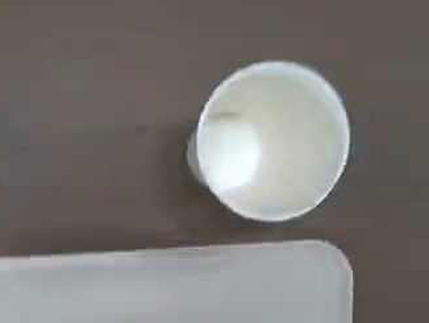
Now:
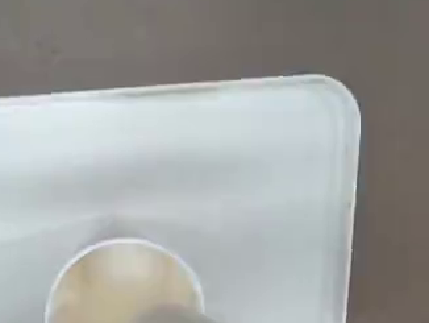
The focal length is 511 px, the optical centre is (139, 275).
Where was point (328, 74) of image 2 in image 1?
[324, 236]
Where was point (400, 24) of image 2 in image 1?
[384, 196]
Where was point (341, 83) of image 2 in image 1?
[336, 247]
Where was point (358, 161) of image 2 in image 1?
[354, 308]
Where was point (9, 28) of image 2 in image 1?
[53, 201]
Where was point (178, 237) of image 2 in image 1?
out of view
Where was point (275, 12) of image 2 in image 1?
hidden
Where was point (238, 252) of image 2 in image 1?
out of view
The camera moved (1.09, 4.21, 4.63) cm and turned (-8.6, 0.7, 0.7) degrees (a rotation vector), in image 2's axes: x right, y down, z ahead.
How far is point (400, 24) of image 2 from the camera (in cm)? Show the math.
In image 1: (384, 196)
Lens distortion: small
Without the rotation = (384, 196) rotated by (8.6, -0.7, -0.7) degrees = (383, 113)
Parallax in y = 113 - 24 = 89 px
Pixels from centre = 113 - 275 = -162 px
Depth = (focal length × move down - pixels from centre × move ahead) / parallax = (511 × 4.21 - (-162) × 4.63) / 89 = (2151.31 - (-750.06)) / 89 = 2901.37 / 89 = 32.6 cm
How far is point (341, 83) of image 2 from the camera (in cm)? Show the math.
In image 1: (336, 247)
Lens distortion: small
Without the rotation = (336, 247) rotated by (8.6, -0.7, -0.7) degrees = (332, 167)
Parallax in y = 167 - 83 = 84 px
Pixels from centre = 167 - 275 = -108 px
Depth = (focal length × move down - pixels from centre × move ahead) / parallax = (511 × 4.21 - (-108) × 4.63) / 84 = (2151.31 - (-500.04)) / 84 = 2651.35 / 84 = 31.6 cm
